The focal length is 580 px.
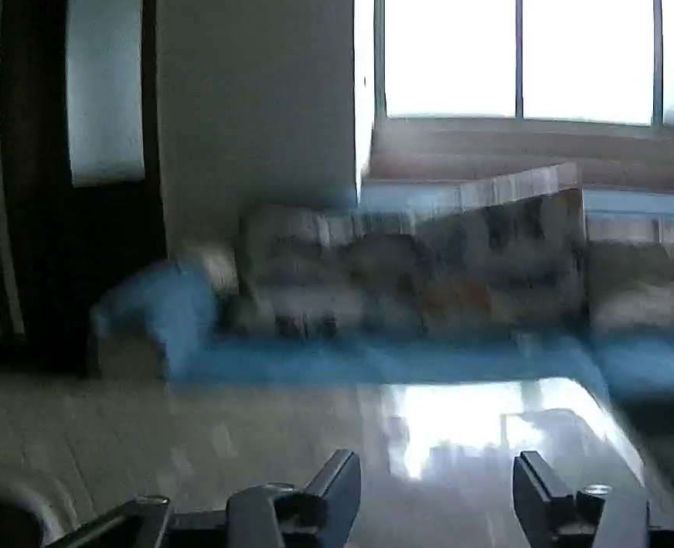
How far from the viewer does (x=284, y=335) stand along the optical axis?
1748 millimetres

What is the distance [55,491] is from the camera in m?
0.47

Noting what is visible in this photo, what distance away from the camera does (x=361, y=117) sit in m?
2.26

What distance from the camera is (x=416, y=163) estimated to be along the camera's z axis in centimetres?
253.7

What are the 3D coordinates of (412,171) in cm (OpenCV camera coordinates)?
(30.2, -42.2, 232.6)

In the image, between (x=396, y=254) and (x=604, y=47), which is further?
(x=604, y=47)

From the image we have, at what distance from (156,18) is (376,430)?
6.848 ft

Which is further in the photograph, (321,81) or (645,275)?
(321,81)

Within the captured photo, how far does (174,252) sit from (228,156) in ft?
1.47

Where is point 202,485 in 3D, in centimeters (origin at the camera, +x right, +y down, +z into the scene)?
(-12.6, 18.5, 48.3)

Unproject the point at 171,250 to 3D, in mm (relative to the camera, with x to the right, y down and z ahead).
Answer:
(-681, -101, 2280)

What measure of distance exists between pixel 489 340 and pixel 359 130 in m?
0.99

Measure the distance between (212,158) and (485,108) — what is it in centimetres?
135.4

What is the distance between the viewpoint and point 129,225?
2470 millimetres

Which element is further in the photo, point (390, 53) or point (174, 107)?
point (390, 53)

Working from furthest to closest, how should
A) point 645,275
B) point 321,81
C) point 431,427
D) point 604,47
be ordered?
point 604,47
point 321,81
point 645,275
point 431,427

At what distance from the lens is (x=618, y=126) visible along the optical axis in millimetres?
2457

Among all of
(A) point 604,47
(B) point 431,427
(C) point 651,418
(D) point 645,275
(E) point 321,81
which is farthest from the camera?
(A) point 604,47

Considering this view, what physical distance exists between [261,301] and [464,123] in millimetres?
1366

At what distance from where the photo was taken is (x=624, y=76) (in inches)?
98.74

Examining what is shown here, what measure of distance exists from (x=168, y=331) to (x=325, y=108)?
104.6 cm

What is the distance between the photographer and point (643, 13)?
240.3cm

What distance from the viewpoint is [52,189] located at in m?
2.62
